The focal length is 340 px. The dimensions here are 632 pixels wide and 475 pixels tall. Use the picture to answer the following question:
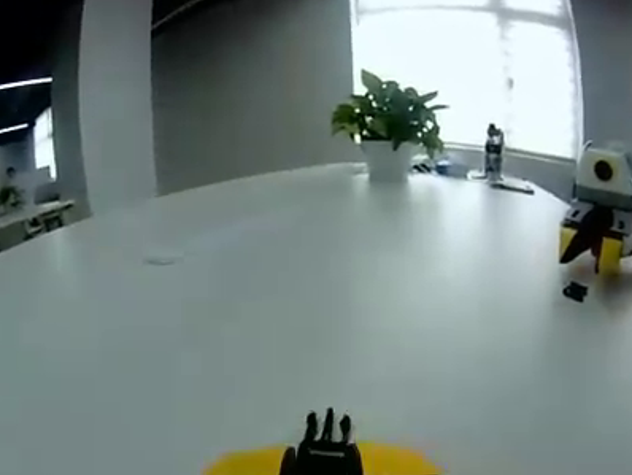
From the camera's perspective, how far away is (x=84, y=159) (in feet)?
6.913

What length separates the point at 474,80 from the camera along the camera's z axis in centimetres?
208.7

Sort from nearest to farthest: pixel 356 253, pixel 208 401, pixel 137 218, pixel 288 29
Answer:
pixel 208 401 → pixel 356 253 → pixel 137 218 → pixel 288 29

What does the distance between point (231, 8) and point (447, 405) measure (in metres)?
3.542

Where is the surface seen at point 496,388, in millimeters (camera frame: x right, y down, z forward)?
(96, 76, 145)

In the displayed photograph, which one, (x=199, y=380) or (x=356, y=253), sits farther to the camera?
(x=356, y=253)

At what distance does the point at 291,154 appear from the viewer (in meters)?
2.790

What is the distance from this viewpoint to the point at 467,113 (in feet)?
7.163

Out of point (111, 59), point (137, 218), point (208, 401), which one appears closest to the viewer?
point (208, 401)

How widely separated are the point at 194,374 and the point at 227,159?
3.129 meters

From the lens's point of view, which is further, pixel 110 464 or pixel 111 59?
pixel 111 59

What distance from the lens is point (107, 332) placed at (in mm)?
210

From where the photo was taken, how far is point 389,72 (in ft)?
7.756

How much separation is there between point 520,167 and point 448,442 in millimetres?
2449

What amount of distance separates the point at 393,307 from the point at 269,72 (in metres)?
2.896

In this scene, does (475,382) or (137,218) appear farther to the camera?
(137,218)

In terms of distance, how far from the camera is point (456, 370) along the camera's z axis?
0.533ft

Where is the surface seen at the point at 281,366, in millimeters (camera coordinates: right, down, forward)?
(-19, 71, 176)

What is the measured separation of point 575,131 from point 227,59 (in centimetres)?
296.8

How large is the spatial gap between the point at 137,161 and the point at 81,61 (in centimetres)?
105.1

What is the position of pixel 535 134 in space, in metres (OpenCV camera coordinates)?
(1.562, -0.809, 1.970)

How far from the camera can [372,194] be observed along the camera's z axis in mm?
755

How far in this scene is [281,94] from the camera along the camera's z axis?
2.682 metres
